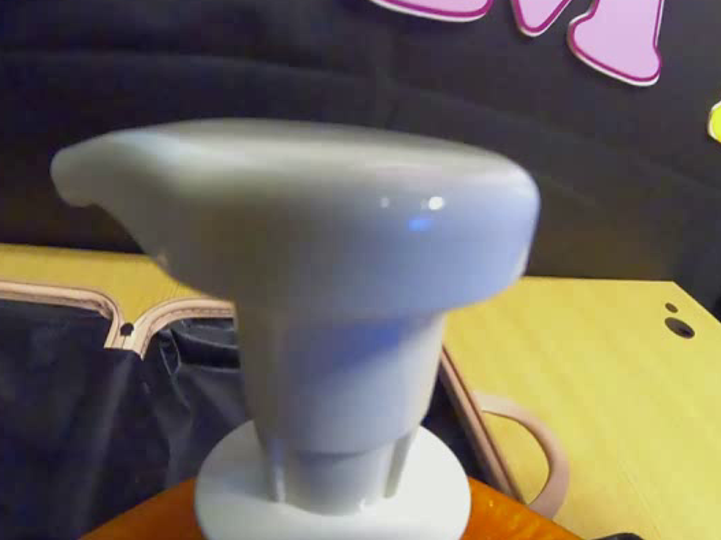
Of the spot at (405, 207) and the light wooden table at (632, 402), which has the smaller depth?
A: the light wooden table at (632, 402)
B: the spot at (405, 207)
B
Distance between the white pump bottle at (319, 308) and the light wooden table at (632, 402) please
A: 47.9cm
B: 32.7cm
A
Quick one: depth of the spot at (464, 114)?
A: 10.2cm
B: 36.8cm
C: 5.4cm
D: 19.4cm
B
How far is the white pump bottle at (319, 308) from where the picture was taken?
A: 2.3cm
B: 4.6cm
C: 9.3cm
B
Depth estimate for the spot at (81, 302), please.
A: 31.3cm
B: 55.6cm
A
